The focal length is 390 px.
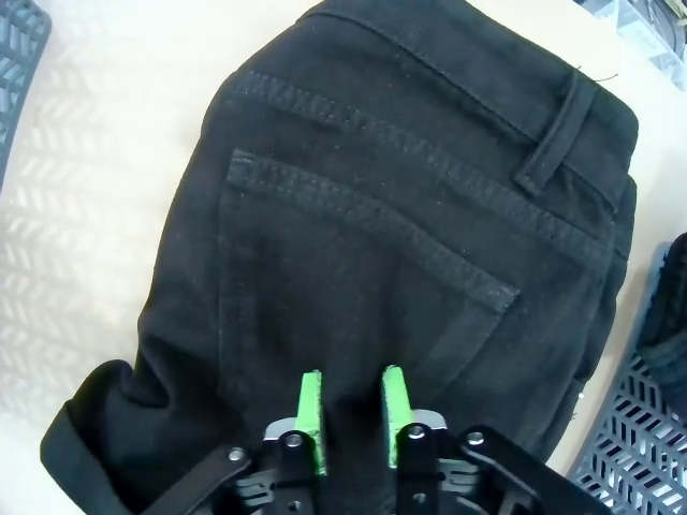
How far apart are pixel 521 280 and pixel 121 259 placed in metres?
0.19

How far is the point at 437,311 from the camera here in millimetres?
142

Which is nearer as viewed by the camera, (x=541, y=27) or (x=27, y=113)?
(x=27, y=113)

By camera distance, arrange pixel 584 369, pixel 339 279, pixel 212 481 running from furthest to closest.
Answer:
pixel 584 369, pixel 339 279, pixel 212 481

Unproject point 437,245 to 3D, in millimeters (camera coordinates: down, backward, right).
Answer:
(-5, -141, 35)

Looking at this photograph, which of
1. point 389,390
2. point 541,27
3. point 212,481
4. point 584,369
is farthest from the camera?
point 541,27

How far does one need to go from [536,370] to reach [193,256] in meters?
0.15

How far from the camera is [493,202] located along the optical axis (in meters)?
0.14

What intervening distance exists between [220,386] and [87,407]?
7.2cm

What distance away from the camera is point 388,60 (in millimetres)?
138

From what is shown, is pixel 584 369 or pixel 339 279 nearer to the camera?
pixel 339 279

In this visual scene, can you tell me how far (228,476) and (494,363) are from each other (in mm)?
110

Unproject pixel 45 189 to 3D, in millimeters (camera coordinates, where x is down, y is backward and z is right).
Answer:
(-39, -168, -164)

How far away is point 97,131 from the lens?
0.549ft

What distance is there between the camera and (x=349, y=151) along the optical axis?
0.14 m

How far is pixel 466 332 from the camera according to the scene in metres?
0.14

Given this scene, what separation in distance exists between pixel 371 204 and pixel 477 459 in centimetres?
9.2

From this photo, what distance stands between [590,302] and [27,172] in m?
0.30

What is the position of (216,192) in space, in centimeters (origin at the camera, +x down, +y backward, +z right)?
(-2.5, -13.9, -4.7)

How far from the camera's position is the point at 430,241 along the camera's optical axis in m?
0.14

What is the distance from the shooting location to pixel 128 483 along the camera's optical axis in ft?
0.43

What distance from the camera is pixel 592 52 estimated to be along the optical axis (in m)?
0.19

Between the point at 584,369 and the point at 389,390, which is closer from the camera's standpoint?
the point at 389,390
